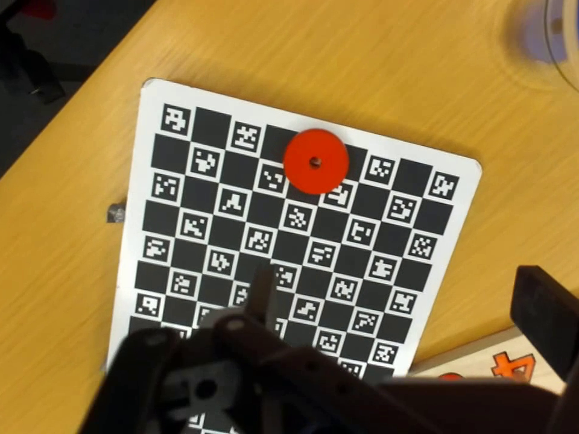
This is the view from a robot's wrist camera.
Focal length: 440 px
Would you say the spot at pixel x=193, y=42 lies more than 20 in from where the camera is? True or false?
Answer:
False
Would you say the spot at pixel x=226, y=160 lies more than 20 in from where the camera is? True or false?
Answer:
False
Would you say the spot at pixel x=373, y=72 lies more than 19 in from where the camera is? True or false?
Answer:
False
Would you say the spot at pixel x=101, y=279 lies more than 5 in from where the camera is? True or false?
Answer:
True
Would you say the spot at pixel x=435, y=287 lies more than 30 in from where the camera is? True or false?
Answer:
False
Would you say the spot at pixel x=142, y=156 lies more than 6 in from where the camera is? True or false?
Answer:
True
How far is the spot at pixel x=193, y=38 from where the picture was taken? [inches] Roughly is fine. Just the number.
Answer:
10
